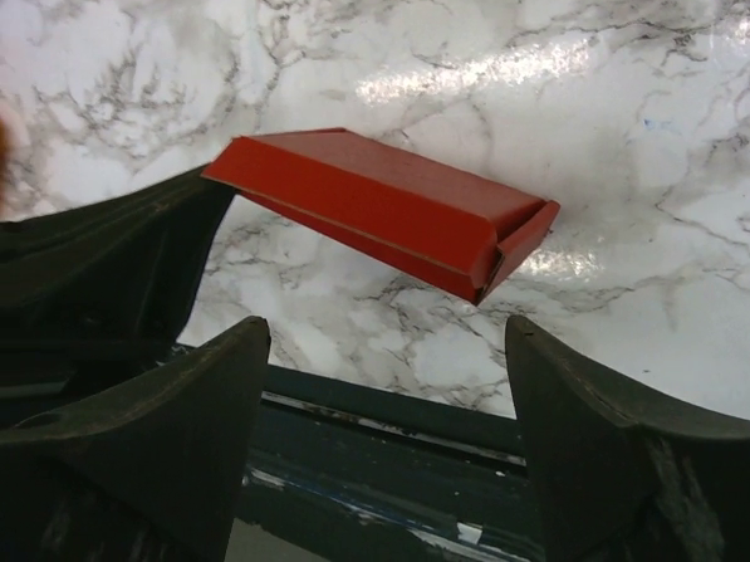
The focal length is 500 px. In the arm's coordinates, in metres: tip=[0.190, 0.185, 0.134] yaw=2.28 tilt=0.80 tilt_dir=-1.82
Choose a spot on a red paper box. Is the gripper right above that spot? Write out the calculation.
Red paper box: at (450, 228)
Where the gripper would land: (446, 291)
Gap right in the picture ≈ 0.007 m
Gap up in the picture ≈ 0.026 m
Picture right, in the arm's axes = (cos(yaw), sin(yaw)) = (cos(2.28), sin(2.28)) = (-0.651, 0.759)
Picture up, in the arm's axes = (-sin(yaw), cos(yaw)) = (-0.759, -0.651)
Move = gap right · picture right + gap up · picture up = 0.007 · (-0.651, 0.759) + 0.026 · (-0.759, -0.651) = (-0.024, -0.012) m
Target = tip + move = (0.190, 0.185) + (-0.024, -0.012) = (0.166, 0.173) m
Length of the move = √((-0.024)² + (-0.012)²) = 0.027 m
Lined up (within 0.02 m)? 0.027 ≥ 0.02, so no
